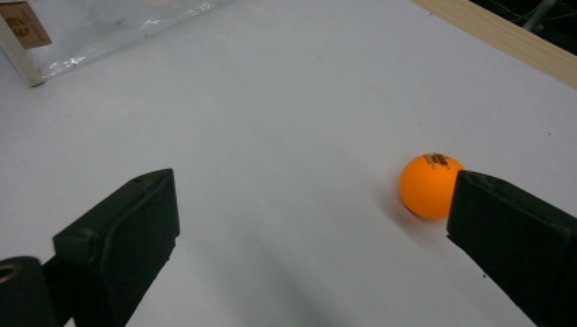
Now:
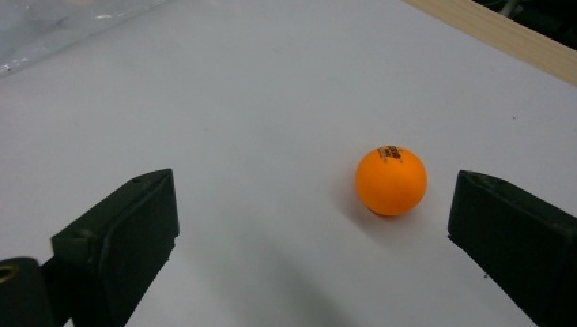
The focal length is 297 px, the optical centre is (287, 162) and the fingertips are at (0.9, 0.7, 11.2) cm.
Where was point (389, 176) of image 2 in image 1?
[434, 181]
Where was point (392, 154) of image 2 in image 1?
[439, 161]
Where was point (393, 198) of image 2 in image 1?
[439, 202]
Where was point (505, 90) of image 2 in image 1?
[540, 107]
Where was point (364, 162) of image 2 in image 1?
[409, 167]
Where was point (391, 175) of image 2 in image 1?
[437, 180]
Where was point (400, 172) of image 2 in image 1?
[447, 178]
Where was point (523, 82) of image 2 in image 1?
[557, 100]
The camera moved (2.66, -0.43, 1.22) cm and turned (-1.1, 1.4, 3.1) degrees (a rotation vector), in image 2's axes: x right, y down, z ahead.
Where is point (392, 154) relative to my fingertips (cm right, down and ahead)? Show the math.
Same point in image 1: (439, 161)
Lens distortion: small
With the camera's turn undone = (439, 161) rotated by (1.1, -1.4, -3.1) degrees = (430, 147)
Parallax in x = 430 − 392 = 38 px
Pixels from centre = 430 − 287 = 143 px
Depth = (focal length × move right − pixels from centre × move ahead) / parallax = (297 × 2.66 − 143 × 1.22) / 38 = (790.02 − 174.46) / 38 = 615.56 / 38 = 16.2 cm
Right of the camera = (x − centre x) × depth / focal length = (392 − 287) × 16.2 / 297 = 5.7 cm
Down from the camera = (y − centre y) × depth / focal length = (154 − 162) × 16.2 / 297 = -0.4 cm
Offset = (right, down, depth) − fingertips = (5.7, -0.4, 16.2) − (0.9, 0.7, 11.2) = (4.8, -1.1, 5.0) cm
Would closing now pinch that exact spot? no
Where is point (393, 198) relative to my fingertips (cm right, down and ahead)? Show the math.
Same point in image 1: (439, 202)
Lens distortion: small
With the camera's turn undone = (439, 202) rotated by (1.1, -1.4, -3.1) degrees = (431, 188)
Parallax in x = 431 − 393 = 38 px
Pixels from centre = 431 − 287 = 144 px
Depth = (focal length × move right − pixels from centre × move ahead) / parallax = (297 × 2.66 − 144 × 1.22) / 38 = (790.02 − 175.68) / 38 = 614.34 / 38 = 16.2 cm
Right of the camera = (x − centre x) × depth / focal length = (393 − 287) × 16.2 / 297 = 5.8 cm
Down from the camera = (y − centre y) × depth / focal length = (198 − 162) × 16.2 / 297 = 2.0 cm
Offset = (right, down, depth) − fingertips = (5.8, 2.0, 16.2) − (0.9, 0.7, 11.2) = (4.9, 1.3, 5.0) cm
Would closing now pinch that exact spot? no
